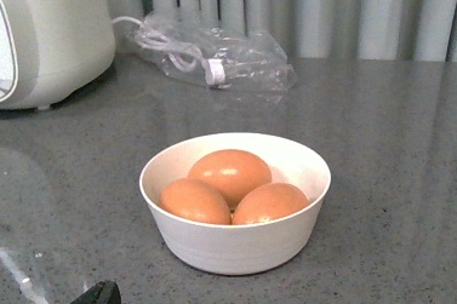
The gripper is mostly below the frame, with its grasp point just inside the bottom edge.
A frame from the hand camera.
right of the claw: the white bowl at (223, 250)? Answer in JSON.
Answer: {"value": false}
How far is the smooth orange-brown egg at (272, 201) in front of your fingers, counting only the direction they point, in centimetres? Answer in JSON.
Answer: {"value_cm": 16.5}
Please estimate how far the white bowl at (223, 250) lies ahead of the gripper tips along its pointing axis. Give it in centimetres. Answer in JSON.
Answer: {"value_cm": 14.2}
